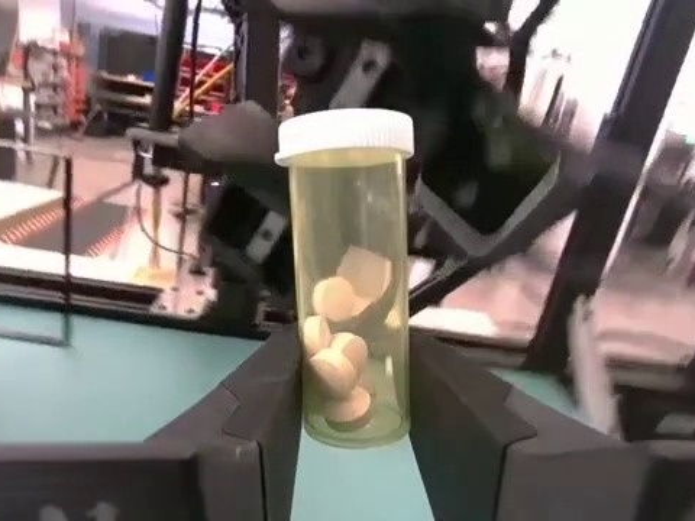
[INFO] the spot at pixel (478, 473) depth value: 0.066 meters
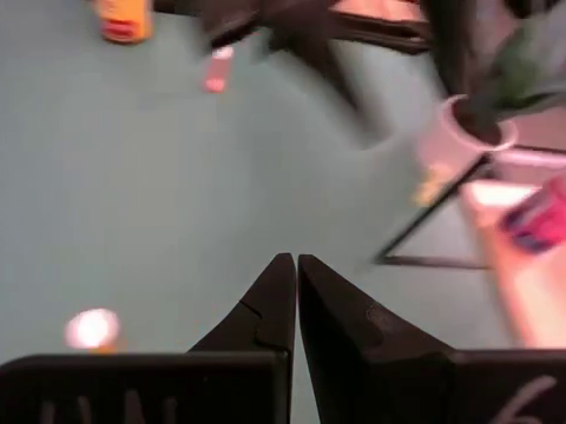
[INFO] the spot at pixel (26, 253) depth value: 0.334 meters
